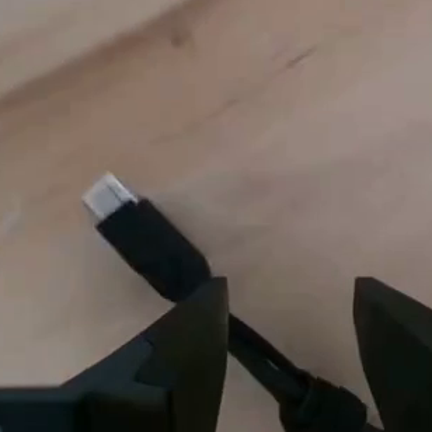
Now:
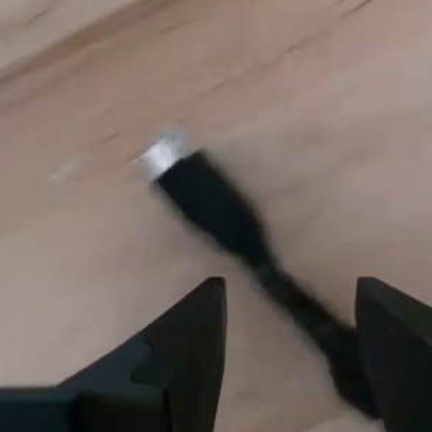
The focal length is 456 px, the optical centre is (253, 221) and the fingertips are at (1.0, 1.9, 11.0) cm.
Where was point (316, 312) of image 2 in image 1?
[264, 353]
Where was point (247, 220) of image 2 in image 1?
[195, 265]
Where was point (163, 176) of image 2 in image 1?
[109, 218]
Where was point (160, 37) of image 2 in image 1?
[100, 93]
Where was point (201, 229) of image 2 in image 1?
[148, 273]
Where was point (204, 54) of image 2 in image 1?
[143, 110]
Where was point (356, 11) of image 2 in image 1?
[291, 67]
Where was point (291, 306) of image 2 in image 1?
[237, 348]
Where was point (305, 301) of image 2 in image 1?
[254, 340]
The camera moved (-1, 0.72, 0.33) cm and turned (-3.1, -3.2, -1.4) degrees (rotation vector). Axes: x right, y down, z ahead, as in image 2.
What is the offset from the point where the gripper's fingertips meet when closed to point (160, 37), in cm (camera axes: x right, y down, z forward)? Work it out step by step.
Match in image 1: (100, 93)
Lens distortion: small
Corrected for the turn = (100, 93) rotated by (3.1, 3.2, 1.4) degrees = (129, 65)
Shift in x = 129 - 160 = -31 px
Pixels from centre = 129 - 253 = -124 px
Depth = (focal length · move right - pixels from centre · move ahead) / shift = (456 · (-1) - (-124) · 0.33) / (-31) = (-456 - (-40.92)) / (-31) = -415.08 / (-31) = 13.4 cm
Right of the camera = (x - centre x) · depth / focal length = (160 - 253) · 13.4 / 456 = -2.7 cm
Down from the camera = (y - centre y) · depth / focal length = (37 - 221) · 13.4 / 456 = -5.4 cm
From the fingertips = (right, down, depth) - fingertips = (-2.7, -5.4, 13.4) - (1.0, 1.9, 11.0) = (-3.7, -7.3, 2.4) cm
Would the fingertips close on that exact spot? no
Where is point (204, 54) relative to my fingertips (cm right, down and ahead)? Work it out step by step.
Match in image 1: (143, 110)
Lens distortion: small
Corrected for the turn = (143, 110) rotated by (3.1, 3.2, 1.4) degrees = (171, 83)
Shift in x = 171 - 204 = -33 px
Pixels from centre = 171 - 253 = -82 px
Depth = (focal length · move right - pixels from centre · move ahead) / shift = (456 · (-1) - (-82) · 0.33) / (-33) = (-456 - (-27.06)) / (-33) = -428.94 / (-33) = 13.0 cm
Right of the camera = (x - centre x) · depth / focal length = (204 - 253) · 13.0 / 456 = -1.4 cm
Down from the camera = (y - centre y) · depth / focal length = (54 - 221) · 13.0 / 456 = -4.8 cm
From the fingertips = (right, down, depth) - fingertips = (-1.4, -4.8, 13.0) - (1.0, 1.9, 11.0) = (-2.4, -6.7, 2.0) cm
Would the fingertips close on that exact spot? no
